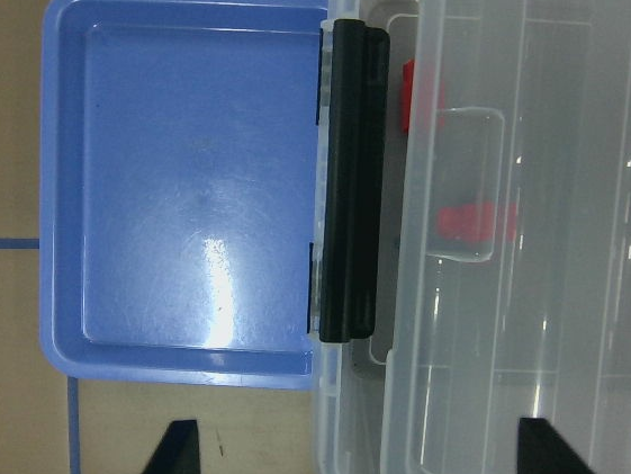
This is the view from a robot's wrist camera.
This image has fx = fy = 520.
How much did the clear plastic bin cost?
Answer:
Can't tell from the photo
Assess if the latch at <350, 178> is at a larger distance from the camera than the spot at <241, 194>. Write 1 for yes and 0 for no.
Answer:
0
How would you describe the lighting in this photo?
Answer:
The lighting is fairly dim, with a bright glare reflecting off the glossy tray.
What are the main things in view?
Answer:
Blue tray, clear plastic bin with a black clip, red items, blue lines, dark gripper tips
